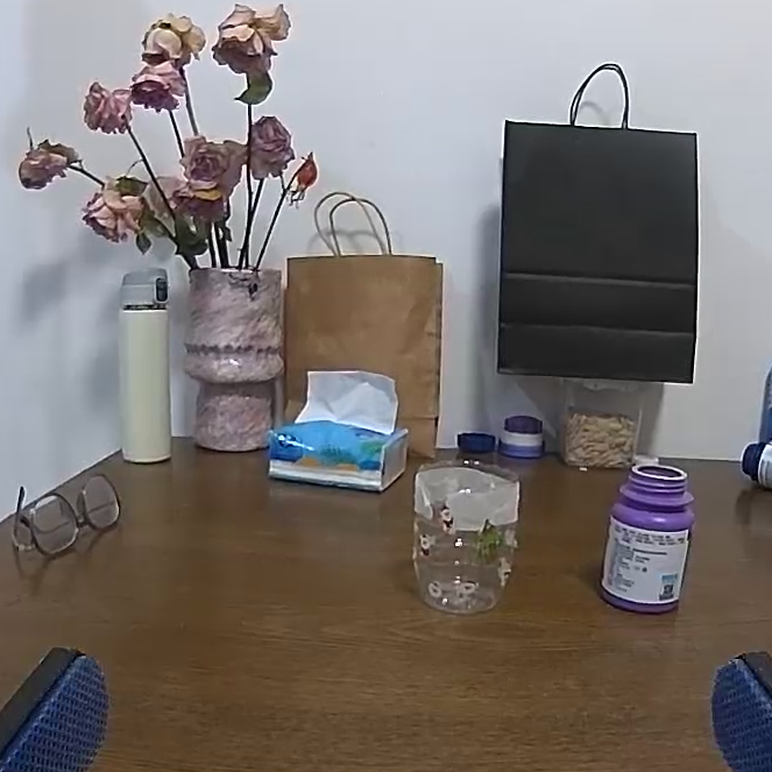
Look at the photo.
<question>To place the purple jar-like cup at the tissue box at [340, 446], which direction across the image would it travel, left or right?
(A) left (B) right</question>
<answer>(A) left</answer>
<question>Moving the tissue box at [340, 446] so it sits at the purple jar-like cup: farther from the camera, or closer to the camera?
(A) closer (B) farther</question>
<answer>(A) closer</answer>
